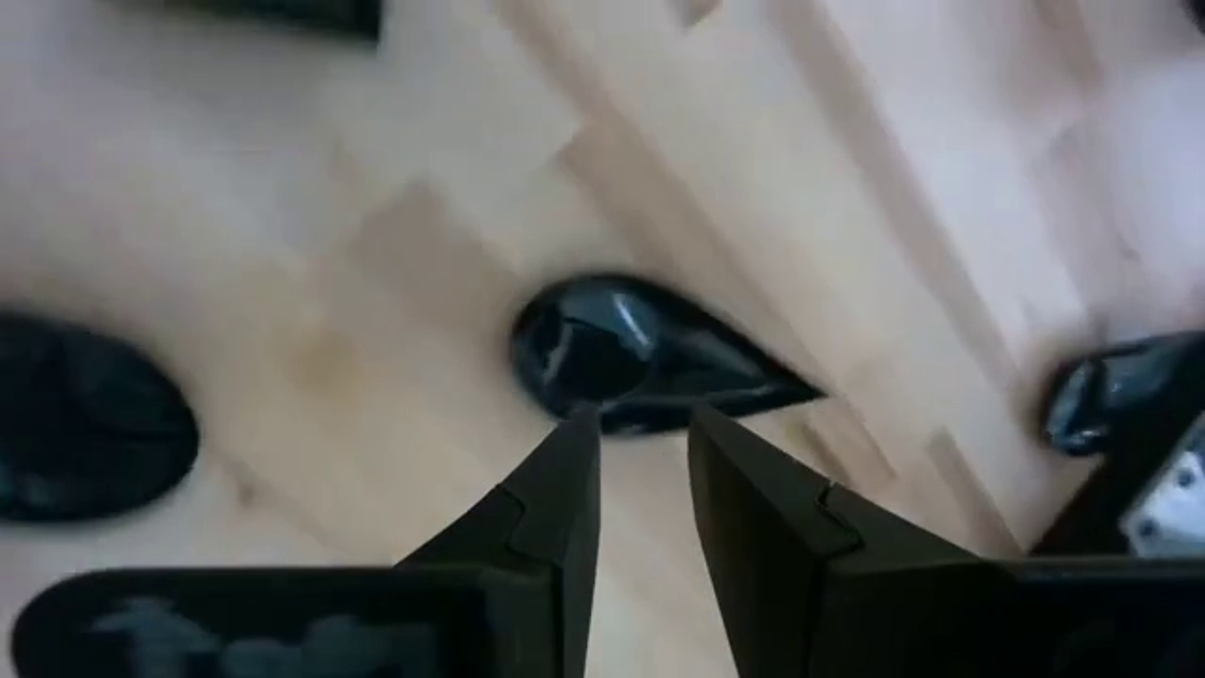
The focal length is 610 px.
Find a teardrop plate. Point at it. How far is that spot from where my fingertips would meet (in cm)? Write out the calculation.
Where the fingertips would meet: at (657, 441), depth ≈ 10.9 cm
Teardrop plate: at (641, 358), depth ≈ 18.3 cm
Ahead = object depth − fingertip depth = 18.3 − 10.9 = 7.4 cm
Right of the fingertips ≈ 0.2 cm
Down from the fingertips ≈ -1.2 cm
Total distance = √(ahead² + right² + down²) = √(7.4² + 0.2² + (-1.2)²) = 7.5 cm
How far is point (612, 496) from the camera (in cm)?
20.5
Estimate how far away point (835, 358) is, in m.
0.221
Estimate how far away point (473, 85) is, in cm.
16.4
